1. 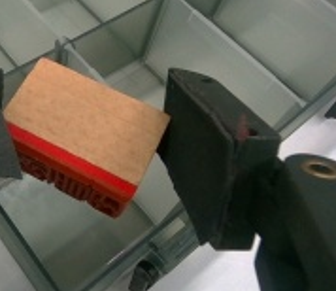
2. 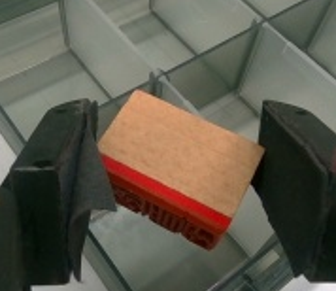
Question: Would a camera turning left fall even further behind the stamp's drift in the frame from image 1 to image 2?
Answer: yes

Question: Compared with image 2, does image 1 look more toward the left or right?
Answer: right

